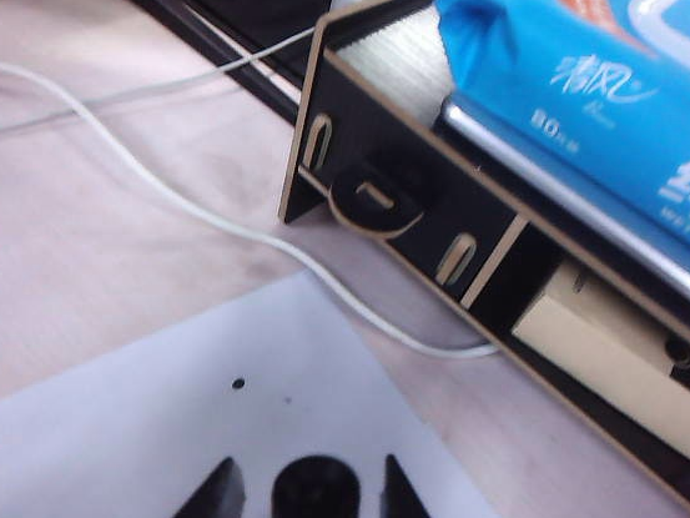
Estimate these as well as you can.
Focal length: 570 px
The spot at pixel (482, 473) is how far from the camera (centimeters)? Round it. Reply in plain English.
I'd say 25 cm.
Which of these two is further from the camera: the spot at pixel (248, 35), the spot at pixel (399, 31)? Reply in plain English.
The spot at pixel (248, 35) is further.
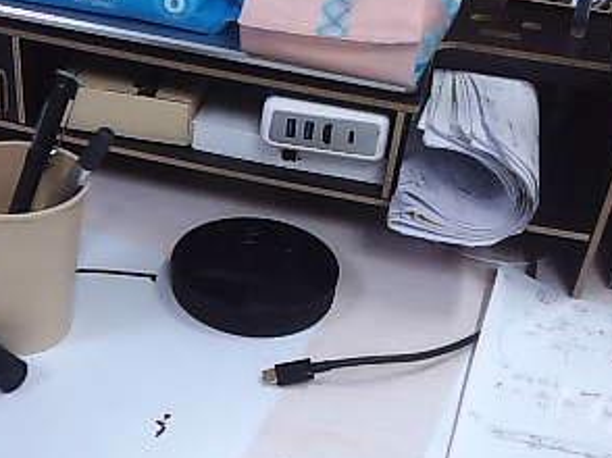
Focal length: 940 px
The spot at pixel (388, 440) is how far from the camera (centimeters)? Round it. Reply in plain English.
I'd say 47 cm.
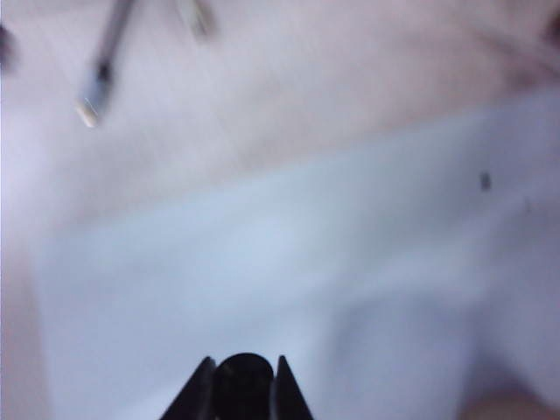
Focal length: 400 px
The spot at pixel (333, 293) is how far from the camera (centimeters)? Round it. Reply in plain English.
I'd say 20 cm.
